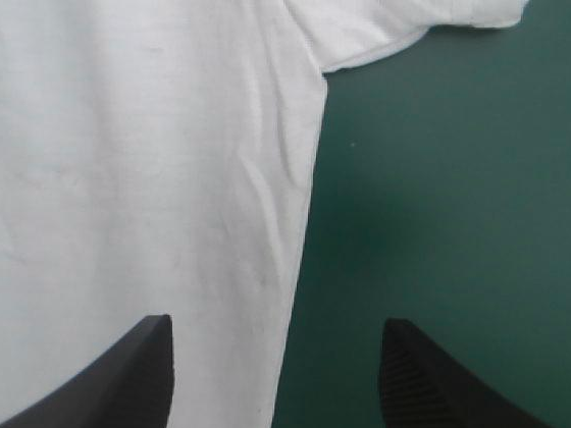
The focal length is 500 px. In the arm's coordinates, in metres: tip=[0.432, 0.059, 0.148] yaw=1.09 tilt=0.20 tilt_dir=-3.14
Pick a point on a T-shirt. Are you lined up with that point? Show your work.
T-shirt: pixel (133, 140)
Going straight down, the gripper lands at: (290, 275)
Gap right in the image ~ -0.059 m
Gap up in the image ~ 0.048 m
Image right, in the arm's axes = (cos(yaw), sin(yaw)) = (cos(1.09), sin(1.09)) = (0.462, 0.887)
Image up, in the arm's axes = (-sin(yaw), cos(yaw)) = (-0.887, 0.462)
Move = gap right * image right + gap up * image up = -0.059 * (0.462, 0.887) + 0.048 * (-0.887, 0.462) = (-0.070, -0.030) m
Goal = tip + move = (0.432, 0.059) + (-0.070, -0.030) = (0.362, 0.029) m
Length of the move = sqrt((-0.070)**2 + (-0.030)**2) = 0.076 m
Lined up (within 0.02 m)? 0.076 >= 0.02, so no
